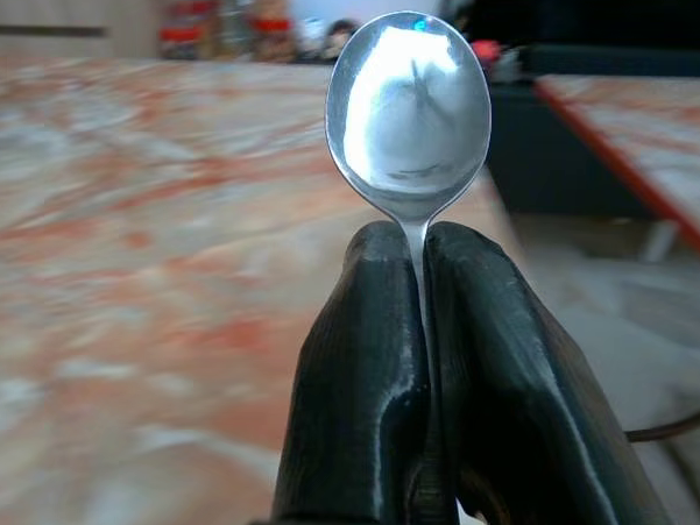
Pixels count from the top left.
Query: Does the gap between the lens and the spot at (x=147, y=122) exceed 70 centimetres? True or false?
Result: False
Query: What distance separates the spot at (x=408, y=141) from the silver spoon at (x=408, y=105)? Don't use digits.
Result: One centimetre
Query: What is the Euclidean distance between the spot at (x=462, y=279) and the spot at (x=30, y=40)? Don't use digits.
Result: One hundred thirty centimetres
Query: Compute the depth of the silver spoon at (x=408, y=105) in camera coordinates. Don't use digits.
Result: Twelve centimetres
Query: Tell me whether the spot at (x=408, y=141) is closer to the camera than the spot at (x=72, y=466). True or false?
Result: True
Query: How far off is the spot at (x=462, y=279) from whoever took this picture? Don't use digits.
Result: Seven centimetres
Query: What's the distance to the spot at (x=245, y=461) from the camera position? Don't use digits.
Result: Twenty centimetres
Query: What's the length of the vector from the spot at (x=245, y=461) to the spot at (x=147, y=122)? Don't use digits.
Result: Forty-five centimetres
